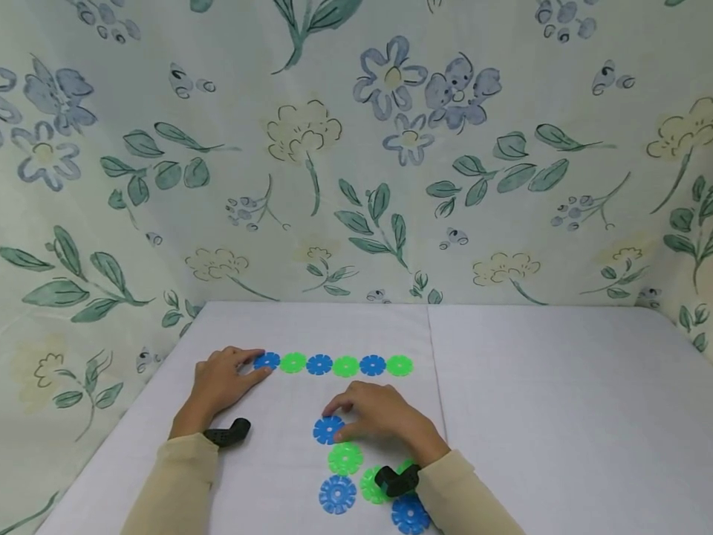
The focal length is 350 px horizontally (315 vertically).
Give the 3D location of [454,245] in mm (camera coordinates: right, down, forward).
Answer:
(191, -47, 670)

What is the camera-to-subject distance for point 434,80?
48.6cm

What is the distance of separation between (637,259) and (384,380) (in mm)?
552

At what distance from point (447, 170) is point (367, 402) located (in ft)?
1.385

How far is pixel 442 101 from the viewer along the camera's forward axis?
1.663 ft

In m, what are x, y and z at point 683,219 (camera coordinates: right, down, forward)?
(0.599, -0.097, 0.609)

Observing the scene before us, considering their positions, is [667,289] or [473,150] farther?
[667,289]

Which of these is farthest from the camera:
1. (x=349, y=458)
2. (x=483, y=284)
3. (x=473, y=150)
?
(x=483, y=284)

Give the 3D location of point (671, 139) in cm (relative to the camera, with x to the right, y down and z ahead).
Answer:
(48.4, -21.9, 51.2)

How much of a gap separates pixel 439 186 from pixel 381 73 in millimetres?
211

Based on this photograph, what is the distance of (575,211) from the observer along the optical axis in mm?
605

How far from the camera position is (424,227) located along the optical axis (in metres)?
0.648

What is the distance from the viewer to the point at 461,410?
1.822 ft

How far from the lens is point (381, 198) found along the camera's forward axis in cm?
61.9

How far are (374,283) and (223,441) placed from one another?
404 mm

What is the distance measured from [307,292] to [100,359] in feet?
1.225

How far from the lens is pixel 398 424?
45.7cm

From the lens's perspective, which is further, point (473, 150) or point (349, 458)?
point (473, 150)

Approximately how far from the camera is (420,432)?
0.447 m

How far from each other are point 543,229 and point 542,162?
14.5 cm

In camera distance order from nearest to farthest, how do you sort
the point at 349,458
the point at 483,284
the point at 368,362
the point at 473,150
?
1. the point at 349,458
2. the point at 473,150
3. the point at 368,362
4. the point at 483,284

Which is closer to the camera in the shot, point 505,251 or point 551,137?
point 551,137

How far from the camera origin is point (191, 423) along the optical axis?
1.674 ft
